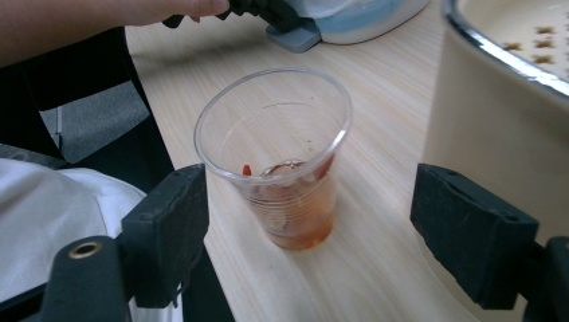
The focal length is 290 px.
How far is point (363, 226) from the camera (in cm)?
18.8
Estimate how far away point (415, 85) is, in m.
0.27
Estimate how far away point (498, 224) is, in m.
0.06
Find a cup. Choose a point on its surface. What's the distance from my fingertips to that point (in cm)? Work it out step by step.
Where the fingertips would meet: pixel (306, 183), depth ≈ 11.2 cm
Cup: pixel (273, 124), depth ≈ 16.7 cm
Ahead = object depth − fingertip depth = 16.7 − 11.2 = 5.5 cm
Right of the fingertips ≈ -1.5 cm
Down from the fingertips ≈ -3.0 cm
Straight-line distance = √(ahead² + right² + down²) = √(5.5² + (-1.5)² + (-3.0)²) = 6.4 cm
